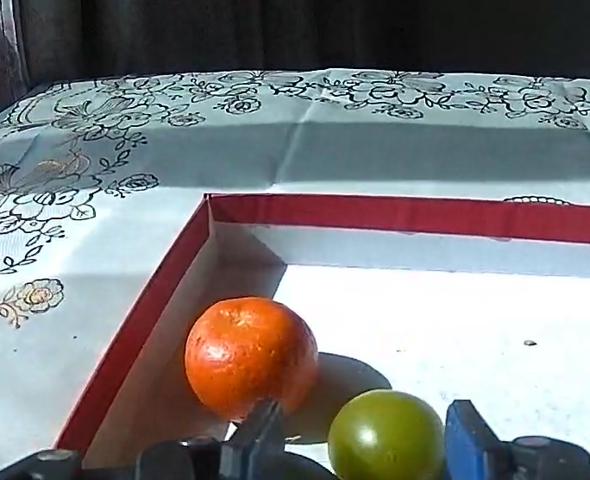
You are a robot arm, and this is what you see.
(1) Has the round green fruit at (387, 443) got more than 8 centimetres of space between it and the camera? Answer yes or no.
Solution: yes
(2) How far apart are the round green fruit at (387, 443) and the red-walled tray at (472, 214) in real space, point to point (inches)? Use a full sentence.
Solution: The straight-line distance between the round green fruit at (387, 443) and the red-walled tray at (472, 214) is 5.3 inches.
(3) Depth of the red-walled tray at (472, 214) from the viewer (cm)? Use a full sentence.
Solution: The distance from the camera to the red-walled tray at (472, 214) is 27.0 centimetres.
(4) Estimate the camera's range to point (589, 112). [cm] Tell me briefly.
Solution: Point (589, 112) is at a depth of 44.1 centimetres.
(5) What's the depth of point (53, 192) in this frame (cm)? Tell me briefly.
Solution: The z-distance from the camera to point (53, 192) is 38.2 centimetres.
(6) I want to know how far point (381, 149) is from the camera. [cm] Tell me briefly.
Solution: Point (381, 149) is at a depth of 40.0 centimetres.
